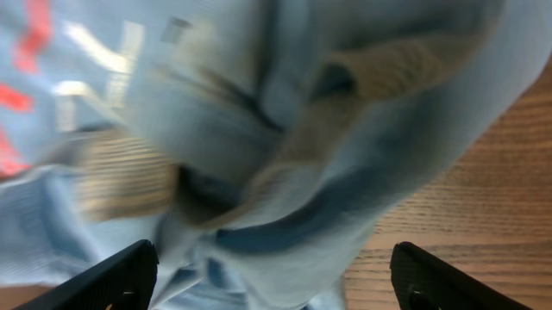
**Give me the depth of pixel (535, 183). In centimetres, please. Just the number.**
12

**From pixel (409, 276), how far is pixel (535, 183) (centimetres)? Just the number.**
9

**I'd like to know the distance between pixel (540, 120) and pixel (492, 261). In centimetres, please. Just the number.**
8

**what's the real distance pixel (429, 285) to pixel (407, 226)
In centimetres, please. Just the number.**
8

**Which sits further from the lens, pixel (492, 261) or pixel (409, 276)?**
pixel (492, 261)

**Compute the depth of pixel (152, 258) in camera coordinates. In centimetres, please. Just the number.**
9

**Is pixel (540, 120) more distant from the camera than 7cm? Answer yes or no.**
Yes

